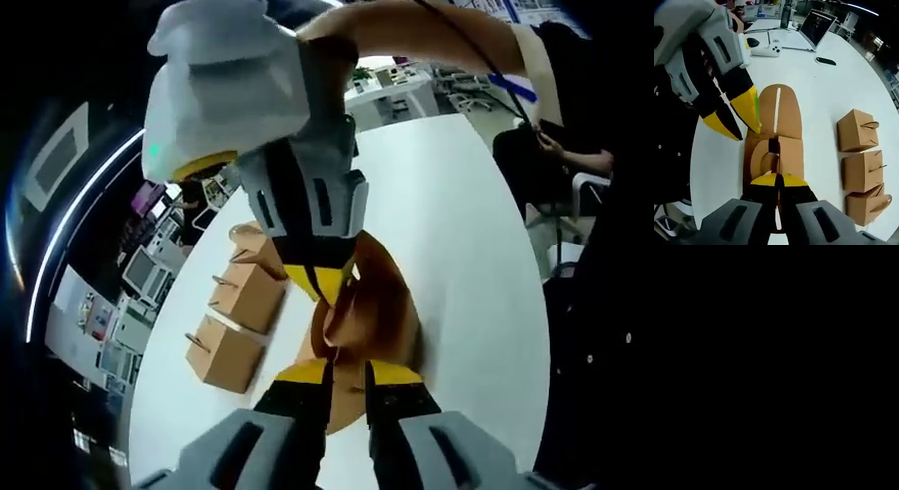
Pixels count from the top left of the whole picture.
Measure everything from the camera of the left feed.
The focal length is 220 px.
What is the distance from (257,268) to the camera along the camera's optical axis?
1.100 feet

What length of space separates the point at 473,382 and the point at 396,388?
171 millimetres

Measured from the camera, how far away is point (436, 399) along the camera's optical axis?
183 millimetres

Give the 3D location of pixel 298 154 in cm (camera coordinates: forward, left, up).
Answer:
(9.9, 2.3, 5.6)

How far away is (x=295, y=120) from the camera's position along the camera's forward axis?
0.065m

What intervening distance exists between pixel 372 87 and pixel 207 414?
2.673m

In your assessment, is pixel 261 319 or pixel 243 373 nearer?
pixel 243 373

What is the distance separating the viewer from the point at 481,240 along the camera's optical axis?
270 millimetres

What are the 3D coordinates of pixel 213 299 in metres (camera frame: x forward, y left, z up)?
(0.330, 0.231, -0.065)

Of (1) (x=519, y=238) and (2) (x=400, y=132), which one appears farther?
(2) (x=400, y=132)

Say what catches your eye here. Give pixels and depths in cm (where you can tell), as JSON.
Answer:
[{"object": "seated person", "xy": [572, 153]}, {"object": "box", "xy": [384, 296], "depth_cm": 16.6}]

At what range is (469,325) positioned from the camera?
0.708ft

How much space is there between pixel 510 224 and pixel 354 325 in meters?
0.289

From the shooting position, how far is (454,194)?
346 millimetres

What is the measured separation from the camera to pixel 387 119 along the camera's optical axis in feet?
8.456

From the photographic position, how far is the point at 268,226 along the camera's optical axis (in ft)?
0.461

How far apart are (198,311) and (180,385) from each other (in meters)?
0.229

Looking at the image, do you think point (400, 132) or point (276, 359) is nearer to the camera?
point (276, 359)
